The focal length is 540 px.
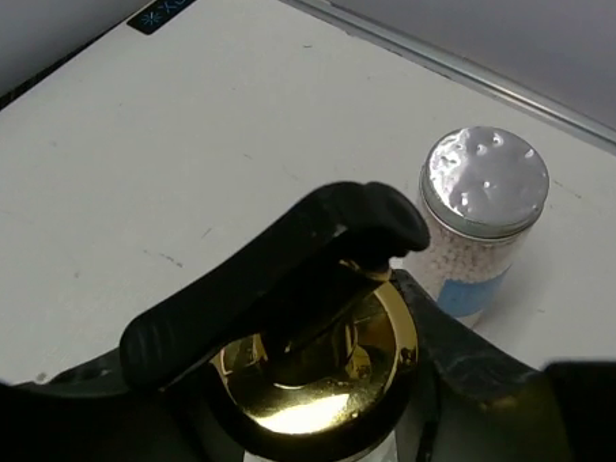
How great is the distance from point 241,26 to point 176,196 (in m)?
0.201

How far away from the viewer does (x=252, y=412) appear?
0.094 m

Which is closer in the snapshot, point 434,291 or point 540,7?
point 434,291

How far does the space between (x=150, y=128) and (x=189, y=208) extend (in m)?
0.093

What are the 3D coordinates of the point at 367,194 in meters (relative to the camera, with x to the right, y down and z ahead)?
(0.009, -0.005, 0.078)

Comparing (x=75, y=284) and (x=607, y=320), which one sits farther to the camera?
(x=75, y=284)

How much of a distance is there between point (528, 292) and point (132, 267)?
282 millimetres

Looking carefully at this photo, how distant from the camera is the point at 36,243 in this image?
0.408m

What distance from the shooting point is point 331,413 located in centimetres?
9.3

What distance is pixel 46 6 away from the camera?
48.7 cm

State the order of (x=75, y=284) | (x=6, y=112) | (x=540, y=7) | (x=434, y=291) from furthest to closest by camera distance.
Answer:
(x=6, y=112) → (x=540, y=7) → (x=75, y=284) → (x=434, y=291)

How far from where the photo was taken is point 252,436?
93 millimetres

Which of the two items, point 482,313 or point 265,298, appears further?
point 482,313

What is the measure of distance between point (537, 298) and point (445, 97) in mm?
195

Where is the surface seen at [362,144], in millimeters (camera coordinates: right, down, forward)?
(45, -71, 438)

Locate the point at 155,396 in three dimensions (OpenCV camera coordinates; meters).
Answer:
(-0.020, 0.022, 0.072)

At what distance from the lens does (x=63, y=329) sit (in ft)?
1.226

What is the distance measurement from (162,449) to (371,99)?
1.383 feet

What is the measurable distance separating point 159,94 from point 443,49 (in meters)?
0.287

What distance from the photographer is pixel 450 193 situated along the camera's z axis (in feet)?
0.769

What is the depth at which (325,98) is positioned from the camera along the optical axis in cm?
46.6

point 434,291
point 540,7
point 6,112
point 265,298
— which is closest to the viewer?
point 265,298

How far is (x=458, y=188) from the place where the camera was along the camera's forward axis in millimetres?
235
